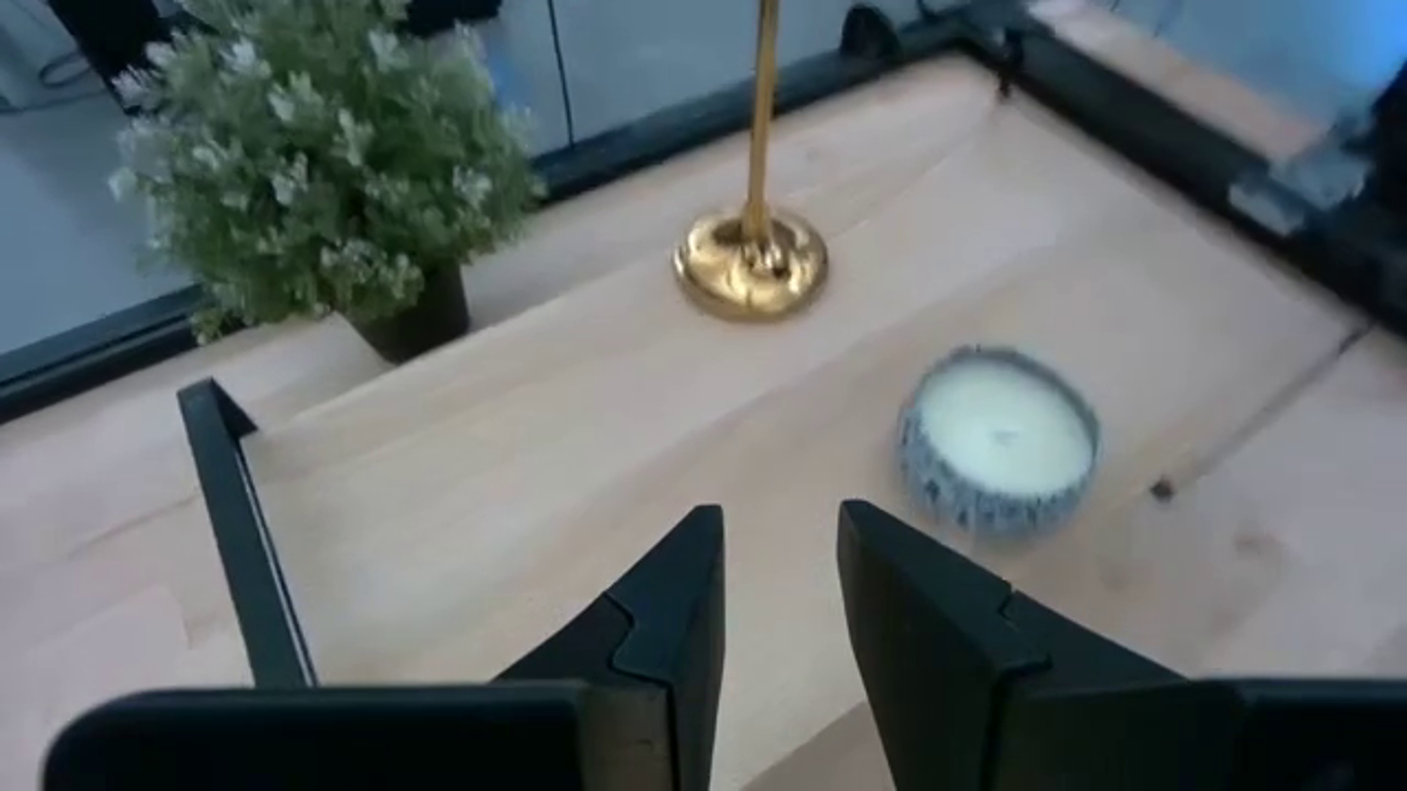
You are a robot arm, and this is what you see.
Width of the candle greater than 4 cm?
yes
